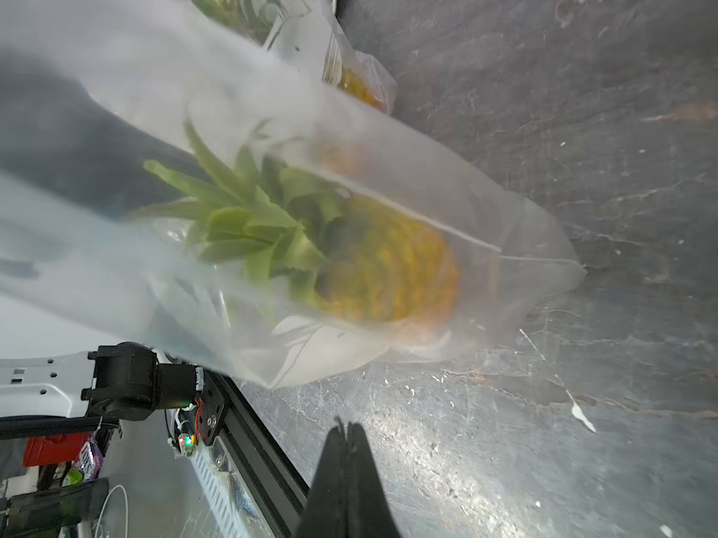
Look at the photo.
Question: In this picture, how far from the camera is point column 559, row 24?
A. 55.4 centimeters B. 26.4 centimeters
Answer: B

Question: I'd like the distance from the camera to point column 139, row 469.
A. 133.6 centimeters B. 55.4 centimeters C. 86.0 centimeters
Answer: B

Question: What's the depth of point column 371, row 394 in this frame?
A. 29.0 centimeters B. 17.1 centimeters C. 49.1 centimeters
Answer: A

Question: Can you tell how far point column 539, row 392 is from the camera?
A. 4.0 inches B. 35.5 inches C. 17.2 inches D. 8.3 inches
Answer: D

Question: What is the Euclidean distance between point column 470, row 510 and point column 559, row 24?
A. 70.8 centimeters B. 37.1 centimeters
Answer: B

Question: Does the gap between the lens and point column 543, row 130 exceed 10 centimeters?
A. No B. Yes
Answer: B

